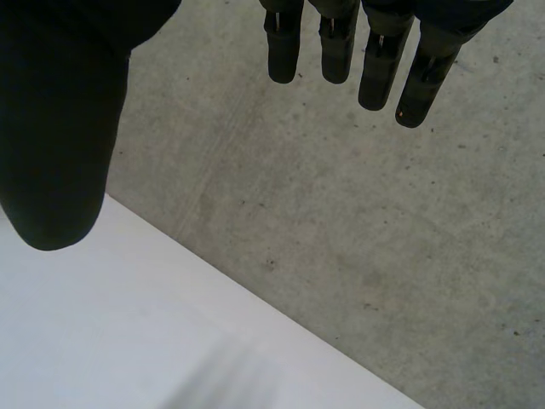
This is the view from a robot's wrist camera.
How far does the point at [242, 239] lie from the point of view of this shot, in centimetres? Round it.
70
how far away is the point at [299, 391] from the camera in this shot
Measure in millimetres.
475
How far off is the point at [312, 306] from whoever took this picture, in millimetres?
668
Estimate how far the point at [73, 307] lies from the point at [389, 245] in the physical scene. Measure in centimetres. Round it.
51
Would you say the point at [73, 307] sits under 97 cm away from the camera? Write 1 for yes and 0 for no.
1
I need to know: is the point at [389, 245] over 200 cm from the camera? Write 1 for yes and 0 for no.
0
